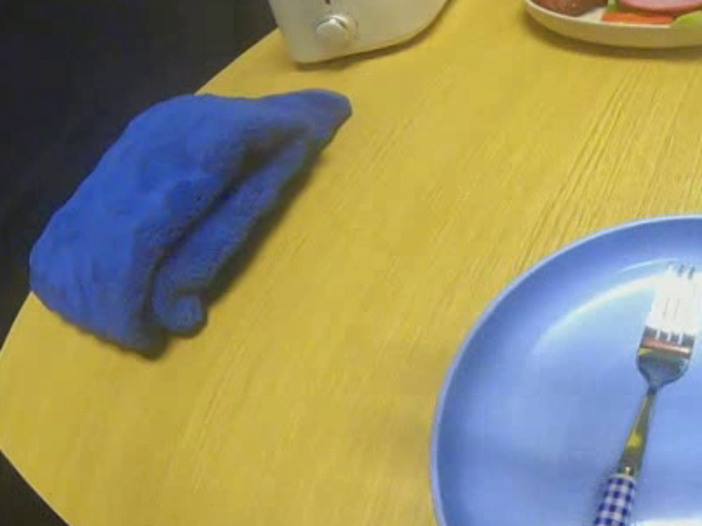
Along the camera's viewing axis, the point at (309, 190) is 34.5 centimetres out.
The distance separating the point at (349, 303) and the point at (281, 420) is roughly 7.0 centimetres.
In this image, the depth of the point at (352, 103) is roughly 39.0 centimetres.
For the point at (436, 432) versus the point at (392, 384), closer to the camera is the point at (436, 432).
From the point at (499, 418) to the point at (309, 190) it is 20.8 centimetres.
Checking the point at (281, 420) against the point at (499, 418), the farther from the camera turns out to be the point at (281, 420).
